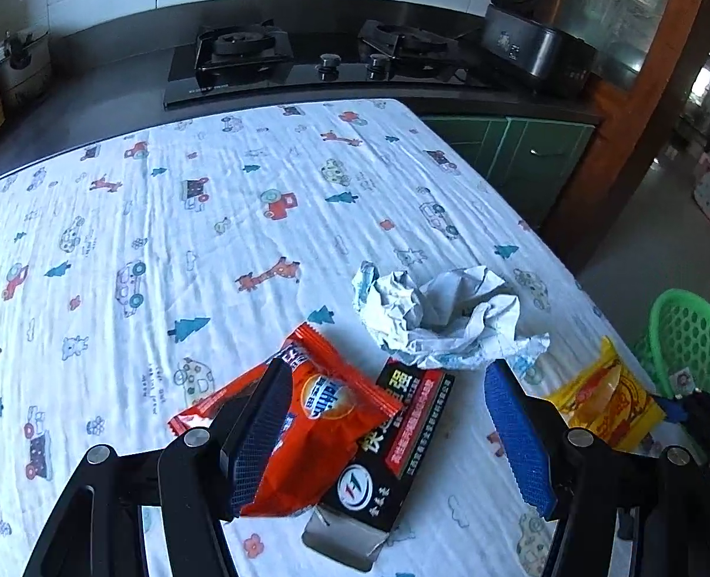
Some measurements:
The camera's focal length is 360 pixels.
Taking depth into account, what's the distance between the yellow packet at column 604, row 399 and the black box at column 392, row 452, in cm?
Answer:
Approx. 14.6 cm.
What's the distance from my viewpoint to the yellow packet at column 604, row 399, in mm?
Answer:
Approx. 193 mm.
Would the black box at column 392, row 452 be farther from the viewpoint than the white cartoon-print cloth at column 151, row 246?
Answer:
No.
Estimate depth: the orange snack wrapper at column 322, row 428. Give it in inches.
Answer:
Approx. 6.7 in.
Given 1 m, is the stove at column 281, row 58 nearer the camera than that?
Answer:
Yes.
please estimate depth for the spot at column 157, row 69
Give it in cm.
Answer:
Approx. 59.5 cm.
